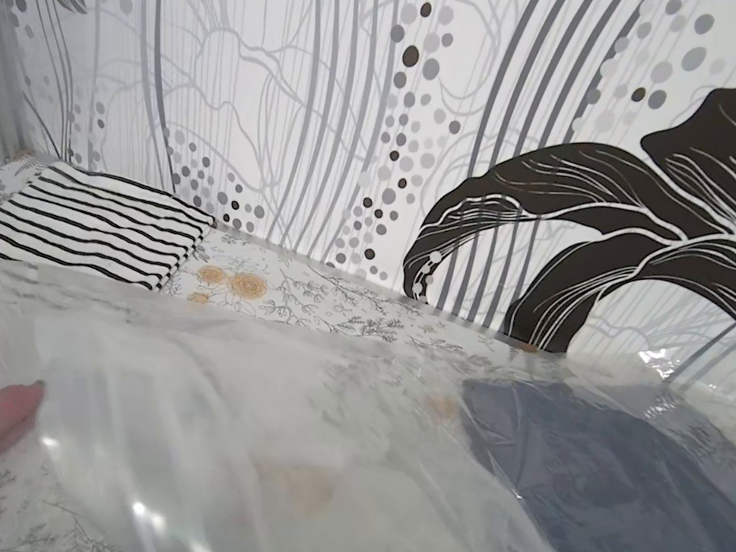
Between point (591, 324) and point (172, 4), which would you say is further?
point (591, 324)

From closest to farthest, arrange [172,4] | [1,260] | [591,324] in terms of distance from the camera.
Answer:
[1,260]
[172,4]
[591,324]

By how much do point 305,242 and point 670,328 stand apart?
38.5cm

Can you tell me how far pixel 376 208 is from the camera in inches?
22.33

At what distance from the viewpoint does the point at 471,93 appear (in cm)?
49.8

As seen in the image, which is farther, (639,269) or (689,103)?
(639,269)

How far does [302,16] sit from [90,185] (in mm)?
294

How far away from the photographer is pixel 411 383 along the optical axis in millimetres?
491

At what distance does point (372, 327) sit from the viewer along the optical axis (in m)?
0.525

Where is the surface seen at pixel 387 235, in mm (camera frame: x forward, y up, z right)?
(577, 38, 16)

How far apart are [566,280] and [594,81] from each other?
0.572 ft

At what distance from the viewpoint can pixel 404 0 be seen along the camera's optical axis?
1.561 ft

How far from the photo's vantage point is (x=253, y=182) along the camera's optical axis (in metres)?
0.587

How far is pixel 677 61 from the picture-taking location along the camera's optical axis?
0.453 metres

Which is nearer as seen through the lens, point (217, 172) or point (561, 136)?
point (561, 136)

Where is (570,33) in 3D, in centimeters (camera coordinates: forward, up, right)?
(46.0, 17.7, 15.6)

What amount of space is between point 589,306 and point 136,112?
53.2 cm

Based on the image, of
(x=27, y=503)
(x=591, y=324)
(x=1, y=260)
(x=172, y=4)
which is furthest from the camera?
(x=591, y=324)

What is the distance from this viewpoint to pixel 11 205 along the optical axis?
502 mm

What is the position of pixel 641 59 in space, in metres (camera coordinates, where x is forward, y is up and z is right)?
(0.458, 0.154, 0.208)

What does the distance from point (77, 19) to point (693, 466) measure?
2.429ft

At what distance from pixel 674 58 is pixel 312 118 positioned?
303mm

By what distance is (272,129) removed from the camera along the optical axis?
553mm
